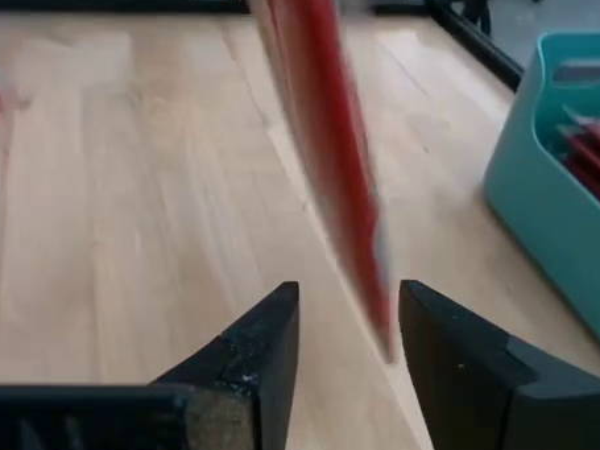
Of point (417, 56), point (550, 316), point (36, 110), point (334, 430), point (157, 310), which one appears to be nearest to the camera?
point (334, 430)

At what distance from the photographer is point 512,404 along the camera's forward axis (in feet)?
0.187

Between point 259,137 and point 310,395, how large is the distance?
205 mm

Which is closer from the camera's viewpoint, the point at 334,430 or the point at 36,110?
the point at 334,430

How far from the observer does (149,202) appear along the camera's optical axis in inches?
11.12

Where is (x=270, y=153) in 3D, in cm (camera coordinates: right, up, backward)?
(-2.2, 5.5, -33.3)

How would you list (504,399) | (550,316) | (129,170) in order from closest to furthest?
(504,399), (550,316), (129,170)

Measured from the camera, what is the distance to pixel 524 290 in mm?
281

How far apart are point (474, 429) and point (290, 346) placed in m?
0.035

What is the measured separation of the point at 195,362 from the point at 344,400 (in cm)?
17.1

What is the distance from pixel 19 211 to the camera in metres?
0.262

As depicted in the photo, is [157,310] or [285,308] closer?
[285,308]

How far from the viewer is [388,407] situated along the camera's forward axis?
8.56 inches

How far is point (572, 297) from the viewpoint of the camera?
26.9 cm

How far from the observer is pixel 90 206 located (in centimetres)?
27.3

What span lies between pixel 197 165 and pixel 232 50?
0.172m

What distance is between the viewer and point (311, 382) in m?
0.221

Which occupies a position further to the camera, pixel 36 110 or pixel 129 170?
pixel 36 110

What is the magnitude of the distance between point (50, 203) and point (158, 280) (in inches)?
3.59

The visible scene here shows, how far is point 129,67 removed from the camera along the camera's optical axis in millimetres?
378

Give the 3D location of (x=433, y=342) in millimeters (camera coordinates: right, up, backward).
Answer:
(26, -23, -82)

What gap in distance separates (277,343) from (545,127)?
338mm

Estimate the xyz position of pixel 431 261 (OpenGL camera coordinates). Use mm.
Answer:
(89, -25, -286)
